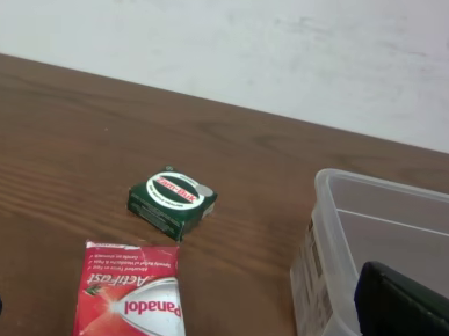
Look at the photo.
Query: does the small green box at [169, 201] fall within 20 centimetres of gripper tips
Reply YES or NO.
Result: NO
